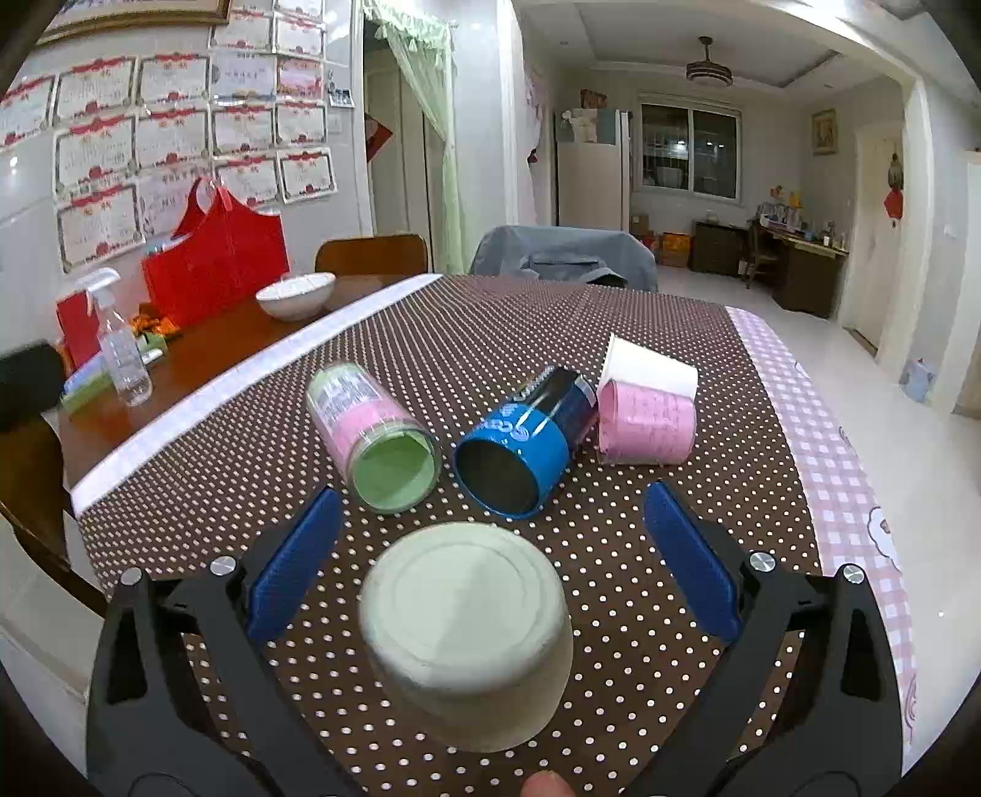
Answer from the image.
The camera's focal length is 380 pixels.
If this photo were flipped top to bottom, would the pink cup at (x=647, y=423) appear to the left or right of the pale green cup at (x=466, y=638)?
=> right
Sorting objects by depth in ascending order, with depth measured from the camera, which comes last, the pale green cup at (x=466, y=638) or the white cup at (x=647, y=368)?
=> the white cup
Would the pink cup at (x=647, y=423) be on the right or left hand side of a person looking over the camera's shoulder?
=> right
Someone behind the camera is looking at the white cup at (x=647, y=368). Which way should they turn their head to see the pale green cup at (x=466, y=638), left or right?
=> left
